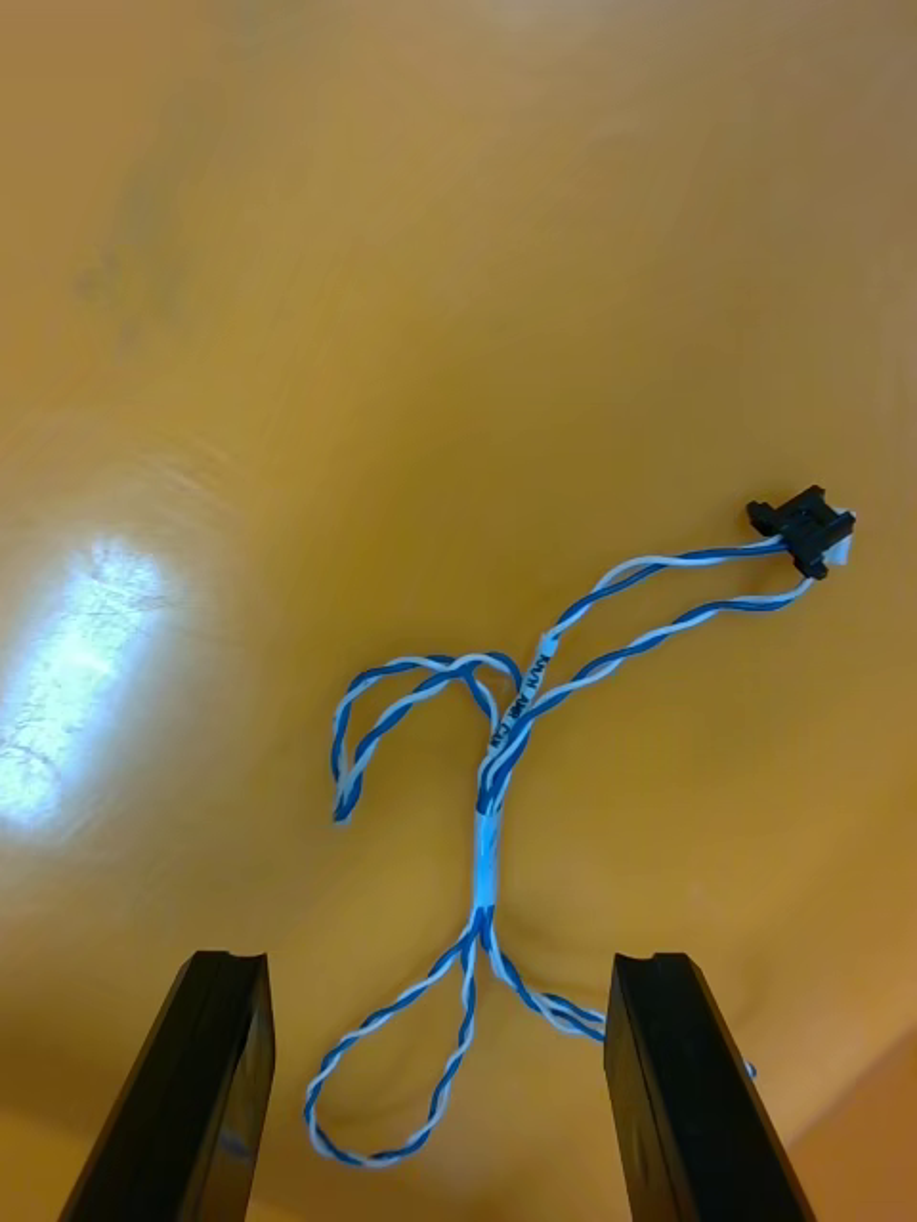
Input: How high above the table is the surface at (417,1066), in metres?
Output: 0.000 meters
